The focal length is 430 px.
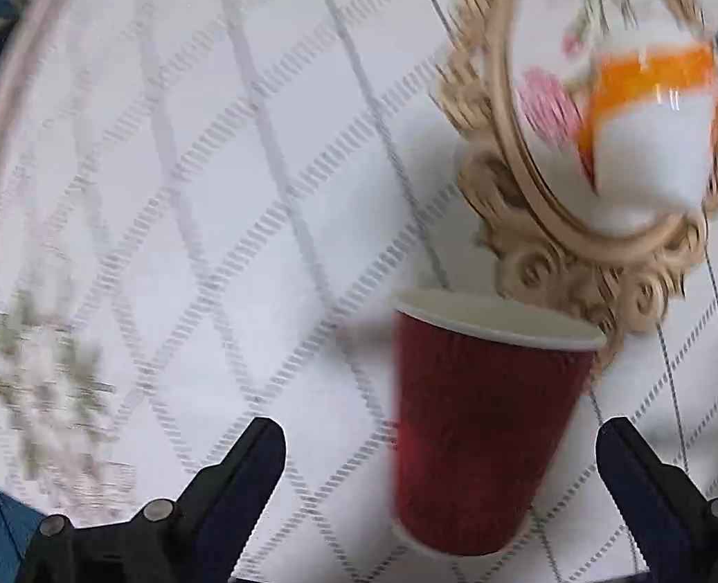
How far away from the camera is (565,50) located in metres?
0.238

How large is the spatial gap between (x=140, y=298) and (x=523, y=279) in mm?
248

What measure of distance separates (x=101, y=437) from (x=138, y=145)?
20.8cm

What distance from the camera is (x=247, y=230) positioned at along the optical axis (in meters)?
0.256

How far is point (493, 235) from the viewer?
0.250 metres

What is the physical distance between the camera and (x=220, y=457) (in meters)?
0.259

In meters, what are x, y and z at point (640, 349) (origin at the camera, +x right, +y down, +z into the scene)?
(0.167, 0.035, 0.212)

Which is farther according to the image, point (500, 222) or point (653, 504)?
point (500, 222)

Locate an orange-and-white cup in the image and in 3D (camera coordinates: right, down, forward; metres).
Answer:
(651, 136), at (0.127, -0.072, 0.148)

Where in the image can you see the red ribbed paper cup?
(476, 426)

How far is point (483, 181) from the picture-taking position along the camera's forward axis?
0.248 meters

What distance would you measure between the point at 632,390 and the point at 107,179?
1.228 ft

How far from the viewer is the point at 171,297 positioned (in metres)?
0.258

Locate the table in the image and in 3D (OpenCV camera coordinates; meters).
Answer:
[227, 176], at (-0.085, -0.072, 0.255)

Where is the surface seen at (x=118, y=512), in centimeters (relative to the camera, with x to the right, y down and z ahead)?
(-19.9, 16.7, 26.3)

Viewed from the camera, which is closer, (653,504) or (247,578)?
(653,504)

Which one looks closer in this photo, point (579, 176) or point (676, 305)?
point (676, 305)

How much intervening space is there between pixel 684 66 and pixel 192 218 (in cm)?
29.2

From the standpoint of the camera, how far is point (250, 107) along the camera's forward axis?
253 millimetres

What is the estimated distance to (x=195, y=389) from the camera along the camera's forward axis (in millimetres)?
259
